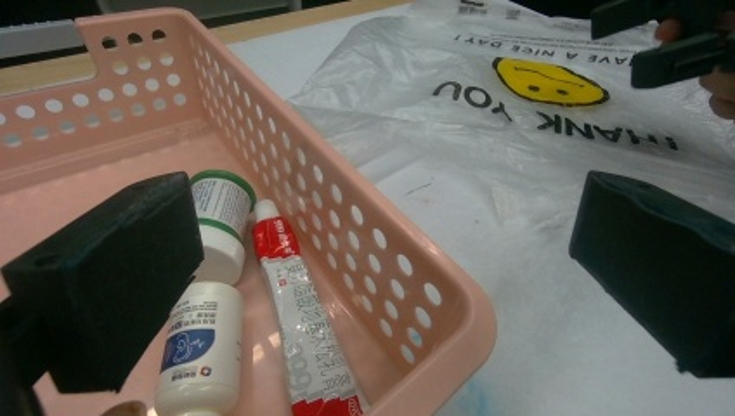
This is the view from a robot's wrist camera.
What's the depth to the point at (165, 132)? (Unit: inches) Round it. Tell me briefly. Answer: Looking through the camera, the point at (165, 132) is about 11 inches away.
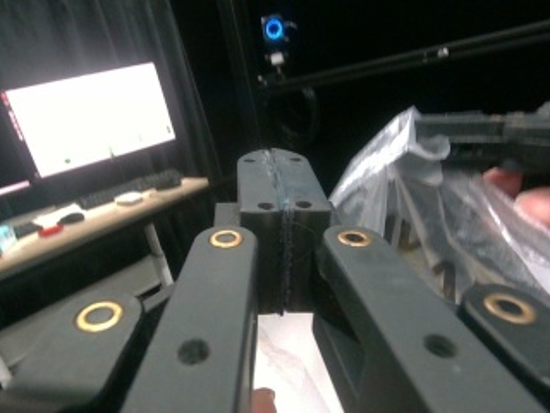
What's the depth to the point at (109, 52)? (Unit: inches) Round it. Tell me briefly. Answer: Looking through the camera, the point at (109, 52) is about 67 inches away.
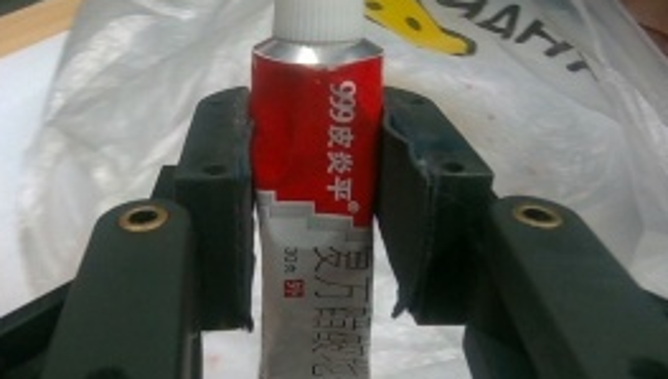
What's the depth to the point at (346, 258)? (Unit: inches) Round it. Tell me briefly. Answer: Looking through the camera, the point at (346, 258) is about 4 inches away.
